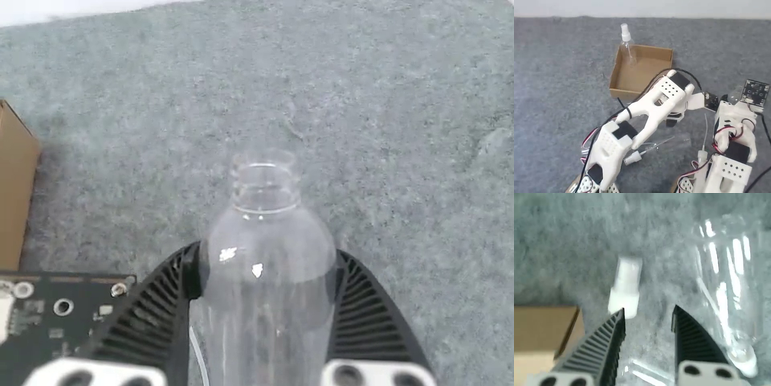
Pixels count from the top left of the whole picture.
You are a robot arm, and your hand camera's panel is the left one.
Is the point at (168, 152) or is the point at (394, 259) the farther one from the camera? the point at (168, 152)
Is the point at (77, 101) or is the point at (449, 293) the farther one from the camera? the point at (77, 101)
Is the point at (9, 111) or is the point at (255, 79) the farther one from the camera? the point at (255, 79)
